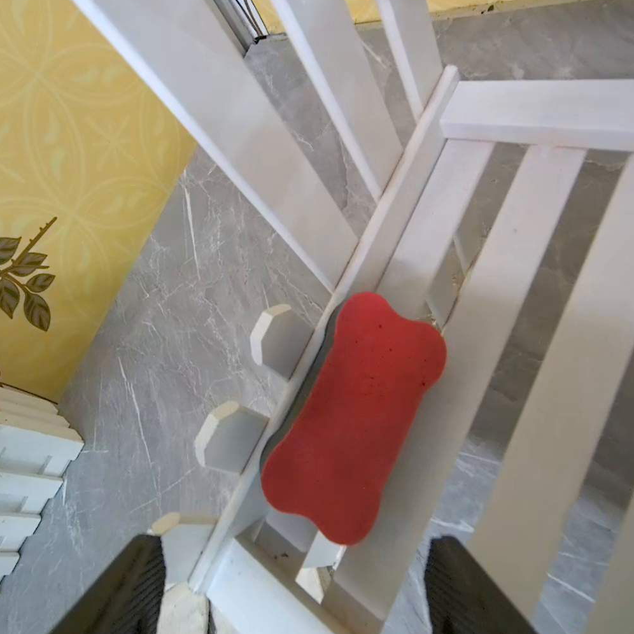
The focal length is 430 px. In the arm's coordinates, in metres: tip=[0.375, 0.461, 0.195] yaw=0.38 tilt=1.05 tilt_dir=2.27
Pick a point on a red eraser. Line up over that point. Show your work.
Red eraser: at (326, 471)
Where the gripper would land: (370, 564)
Error right in the picture: about -0.005 m
Error up in the picture: about 0.023 m
Picture right, in the arm's axes = (cos(yaw), sin(yaw)) = (cos(0.38), sin(0.38)) = (0.929, 0.371)
Picture up, in the arm's axes = (-sin(yaw), cos(yaw)) = (-0.371, 0.929)
Move = error right * picture right + error up * picture up = -0.005 * (0.929, 0.371) + 0.023 * (-0.371, 0.929) = (-0.013, 0.020) m
Target = tip + move = (0.375, 0.461) + (-0.013, 0.020) = (0.362, 0.481) m
Length of the move = sqrt((-0.013)^2 + 0.020^2) = 0.024 m
Already lined up (within 0.02 m)? 0.024 >= 0.02, so no
